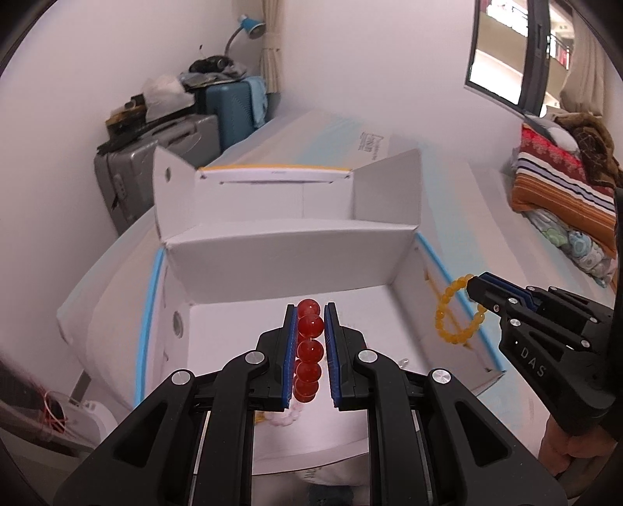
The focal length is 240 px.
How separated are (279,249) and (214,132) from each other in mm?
740

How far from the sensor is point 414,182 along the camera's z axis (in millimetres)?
315

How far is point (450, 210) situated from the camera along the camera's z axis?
640 mm

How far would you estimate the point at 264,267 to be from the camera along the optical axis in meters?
0.299

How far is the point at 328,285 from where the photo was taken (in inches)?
13.85

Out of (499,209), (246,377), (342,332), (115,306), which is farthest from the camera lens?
(499,209)

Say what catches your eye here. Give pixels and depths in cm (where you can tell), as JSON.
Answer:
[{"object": "open white cardboard box", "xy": [288, 249], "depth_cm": 28.7}, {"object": "yellow amber-bead bracelet", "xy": [459, 313]}]

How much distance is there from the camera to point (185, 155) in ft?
2.185

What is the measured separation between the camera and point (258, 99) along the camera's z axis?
92.4cm

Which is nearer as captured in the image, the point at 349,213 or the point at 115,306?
the point at 115,306

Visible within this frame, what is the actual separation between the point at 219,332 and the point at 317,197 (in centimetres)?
33.6

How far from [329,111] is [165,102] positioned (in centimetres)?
84.2

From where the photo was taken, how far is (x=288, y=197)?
1.589ft

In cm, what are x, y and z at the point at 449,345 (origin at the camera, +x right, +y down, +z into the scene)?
(17.7, 11.4, 25.0)

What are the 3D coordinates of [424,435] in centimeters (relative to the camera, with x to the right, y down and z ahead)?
(3.6, 5.6, 5.2)

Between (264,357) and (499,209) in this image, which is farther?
(499,209)

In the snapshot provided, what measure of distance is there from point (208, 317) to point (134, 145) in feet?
1.864

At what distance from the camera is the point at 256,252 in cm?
27.8
